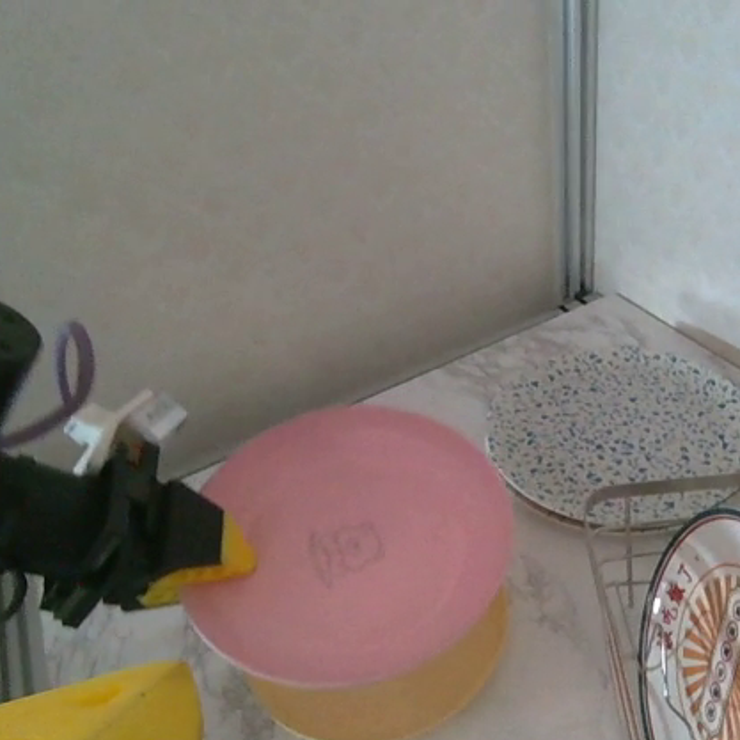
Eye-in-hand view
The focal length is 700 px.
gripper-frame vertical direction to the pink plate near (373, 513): down
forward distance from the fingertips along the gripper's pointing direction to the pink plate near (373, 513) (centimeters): 31
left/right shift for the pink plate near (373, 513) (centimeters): 7 to the left
